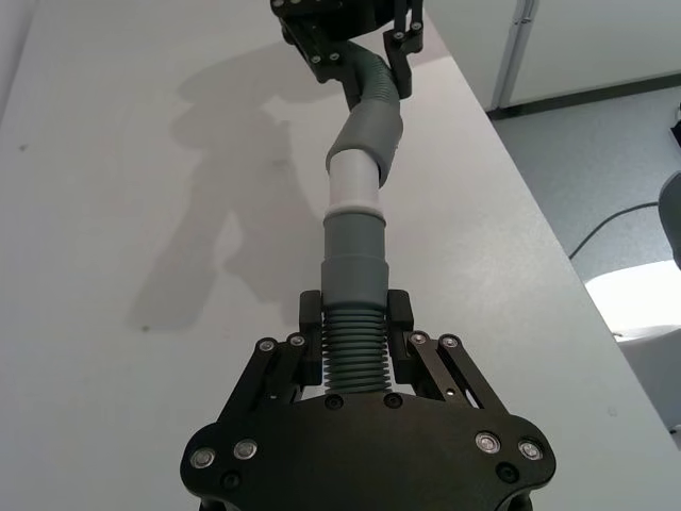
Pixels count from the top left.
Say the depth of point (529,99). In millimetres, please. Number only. 1560
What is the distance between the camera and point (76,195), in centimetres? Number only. 40.1
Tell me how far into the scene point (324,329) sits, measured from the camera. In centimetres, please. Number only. 17.4
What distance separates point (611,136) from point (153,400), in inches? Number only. 70.5
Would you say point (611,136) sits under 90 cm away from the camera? no
